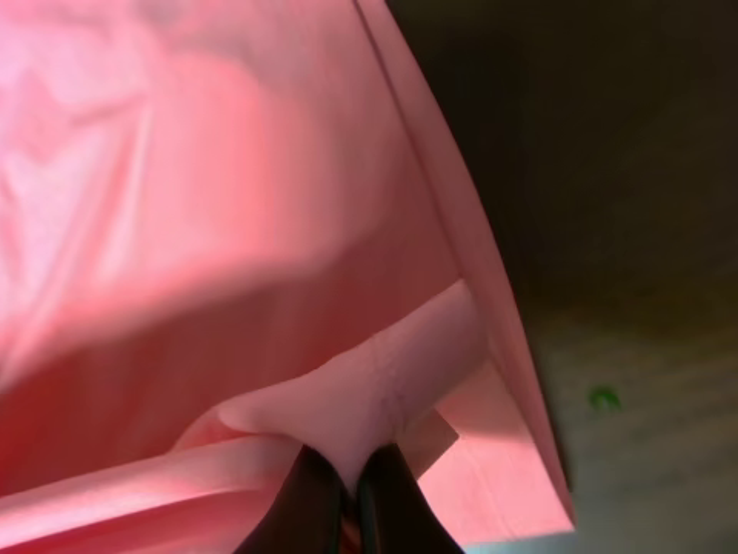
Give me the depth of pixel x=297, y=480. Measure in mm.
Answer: Around 69 mm.
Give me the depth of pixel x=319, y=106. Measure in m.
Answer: Roughly 0.153 m.
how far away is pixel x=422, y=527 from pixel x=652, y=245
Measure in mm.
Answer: Looks like 114 mm.
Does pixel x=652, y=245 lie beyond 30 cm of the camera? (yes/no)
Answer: no
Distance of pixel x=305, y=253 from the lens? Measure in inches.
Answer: About 6.1 in.
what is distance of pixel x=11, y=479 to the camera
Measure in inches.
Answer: It's 7.3 in away.
